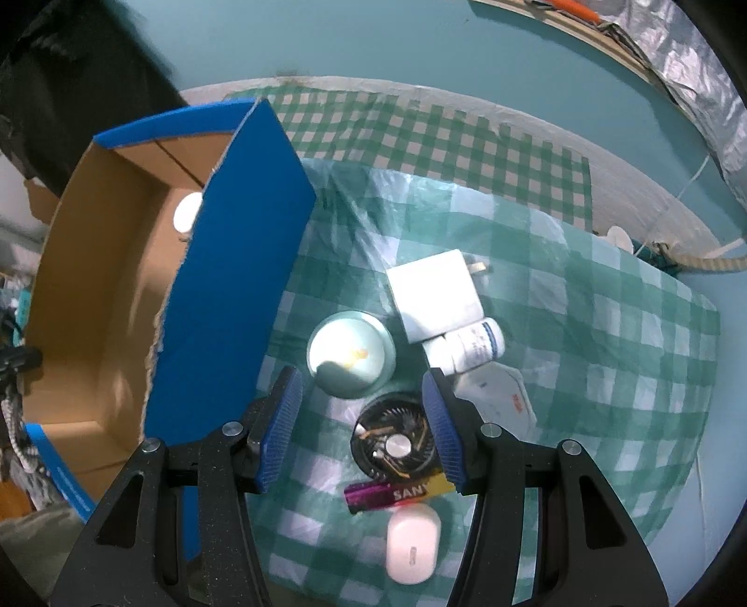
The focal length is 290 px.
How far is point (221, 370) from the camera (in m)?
0.145
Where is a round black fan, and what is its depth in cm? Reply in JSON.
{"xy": [395, 441], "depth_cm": 15.4}
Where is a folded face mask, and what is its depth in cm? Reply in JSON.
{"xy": [502, 397], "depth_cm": 15.7}
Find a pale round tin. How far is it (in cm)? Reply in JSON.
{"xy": [350, 355], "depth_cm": 13.2}
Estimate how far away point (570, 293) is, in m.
0.181
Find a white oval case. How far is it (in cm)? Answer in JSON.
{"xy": [413, 544], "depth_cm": 13.9}
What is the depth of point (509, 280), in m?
0.190
